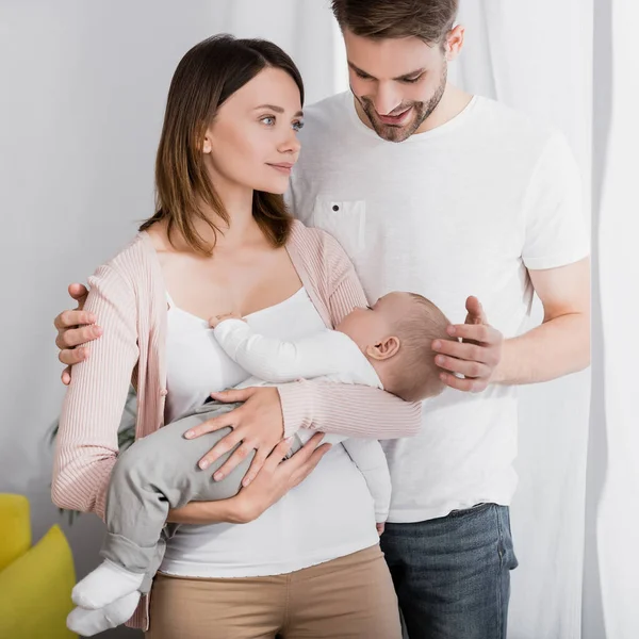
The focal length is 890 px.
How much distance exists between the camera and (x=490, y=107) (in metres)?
1.76

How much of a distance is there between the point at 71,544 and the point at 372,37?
6.99ft

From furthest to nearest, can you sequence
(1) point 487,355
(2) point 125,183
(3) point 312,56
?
1. (2) point 125,183
2. (3) point 312,56
3. (1) point 487,355

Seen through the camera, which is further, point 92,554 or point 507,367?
point 92,554

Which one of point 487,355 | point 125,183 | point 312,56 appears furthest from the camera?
point 125,183

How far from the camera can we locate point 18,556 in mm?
2441

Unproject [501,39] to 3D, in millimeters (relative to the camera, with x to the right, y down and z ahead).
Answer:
(382, -588, 1860)

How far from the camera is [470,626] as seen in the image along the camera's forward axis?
5.65ft

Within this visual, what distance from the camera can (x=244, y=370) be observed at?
1.57 meters

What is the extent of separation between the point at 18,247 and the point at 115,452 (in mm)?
1547

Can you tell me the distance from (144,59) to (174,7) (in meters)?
0.18

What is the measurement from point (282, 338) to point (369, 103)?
47 cm

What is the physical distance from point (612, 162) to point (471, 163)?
1.02 feet

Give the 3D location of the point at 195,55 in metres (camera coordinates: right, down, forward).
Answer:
(-0.24, -0.50, 1.69)

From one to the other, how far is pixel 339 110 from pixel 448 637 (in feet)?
3.60

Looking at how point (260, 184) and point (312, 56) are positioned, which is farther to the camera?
point (312, 56)

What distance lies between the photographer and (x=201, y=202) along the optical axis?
1.71 meters

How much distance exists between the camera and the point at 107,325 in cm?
151

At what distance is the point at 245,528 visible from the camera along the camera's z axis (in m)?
1.50

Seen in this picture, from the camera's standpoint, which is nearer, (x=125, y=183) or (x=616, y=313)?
(x=616, y=313)

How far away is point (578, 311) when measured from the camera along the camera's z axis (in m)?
1.72

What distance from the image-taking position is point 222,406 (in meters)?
1.48

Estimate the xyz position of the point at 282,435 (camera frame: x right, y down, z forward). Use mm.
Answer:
(-60, 190, 1456)
